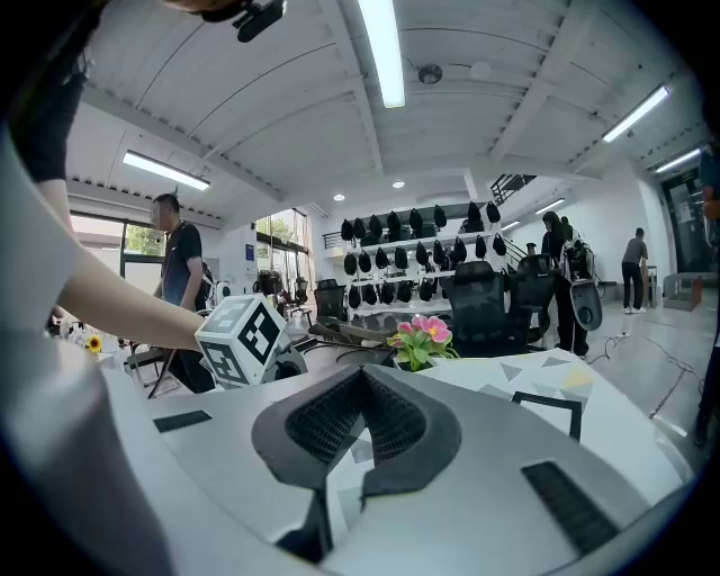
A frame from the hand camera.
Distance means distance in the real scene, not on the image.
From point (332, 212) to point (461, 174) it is 497cm.
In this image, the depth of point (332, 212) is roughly 631cm.
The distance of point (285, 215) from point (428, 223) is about 488cm.
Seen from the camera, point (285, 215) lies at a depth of 520cm.
